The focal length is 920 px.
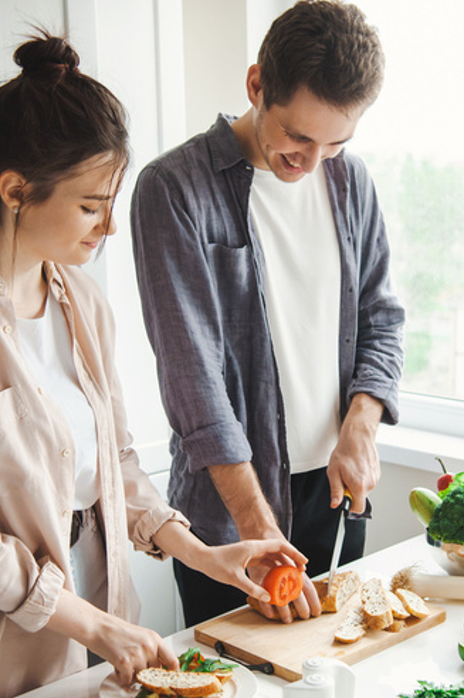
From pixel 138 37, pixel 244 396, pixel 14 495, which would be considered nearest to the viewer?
pixel 14 495

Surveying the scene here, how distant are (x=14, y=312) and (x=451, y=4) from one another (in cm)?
185

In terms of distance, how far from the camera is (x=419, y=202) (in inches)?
113

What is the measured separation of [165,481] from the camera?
9.13 ft

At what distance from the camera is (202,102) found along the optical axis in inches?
115

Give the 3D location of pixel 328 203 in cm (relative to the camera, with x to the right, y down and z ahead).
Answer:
(21, -31, 199)

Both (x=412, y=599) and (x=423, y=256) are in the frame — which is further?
(x=423, y=256)

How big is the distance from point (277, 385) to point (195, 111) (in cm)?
131

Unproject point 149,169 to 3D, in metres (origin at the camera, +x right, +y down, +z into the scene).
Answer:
(-0.16, -0.35, 1.83)

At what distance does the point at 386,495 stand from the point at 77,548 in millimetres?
1322

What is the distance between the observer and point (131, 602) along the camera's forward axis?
1.66m

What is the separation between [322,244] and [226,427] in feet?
1.63

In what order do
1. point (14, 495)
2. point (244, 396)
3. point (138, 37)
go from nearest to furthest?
point (14, 495) → point (244, 396) → point (138, 37)

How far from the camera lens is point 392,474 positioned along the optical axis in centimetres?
268

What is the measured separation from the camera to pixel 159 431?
2788mm

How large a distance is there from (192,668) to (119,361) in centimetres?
143

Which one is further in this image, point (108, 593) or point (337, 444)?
point (337, 444)

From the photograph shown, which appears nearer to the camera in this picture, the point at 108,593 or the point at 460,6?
the point at 108,593

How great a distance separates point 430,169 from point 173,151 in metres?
1.21

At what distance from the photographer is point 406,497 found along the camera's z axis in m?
2.65

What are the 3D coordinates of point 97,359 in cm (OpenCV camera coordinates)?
(-23, 2, 159)

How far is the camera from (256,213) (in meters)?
1.91

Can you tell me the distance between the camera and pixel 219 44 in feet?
9.65
